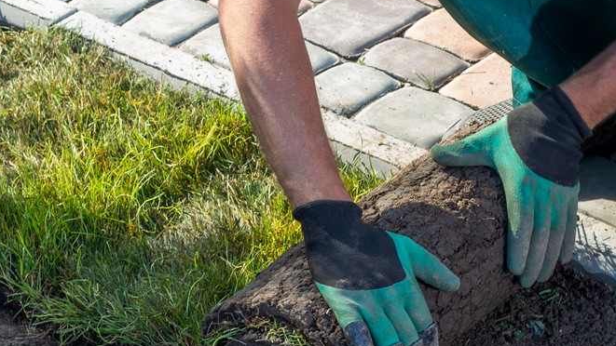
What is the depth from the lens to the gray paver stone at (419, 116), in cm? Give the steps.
Opposite edges: (354, 118), (470, 109)
Actual span across the view ≈ 33.3 cm
Span in pixels = √((470 − 354)² + (118 − 109)²) = 116 px
Focal length ≈ 1480 px
Depth = focal length × actual span ÷ span in pixels = 1480 × 33.3 ÷ 116 = 424.9 cm
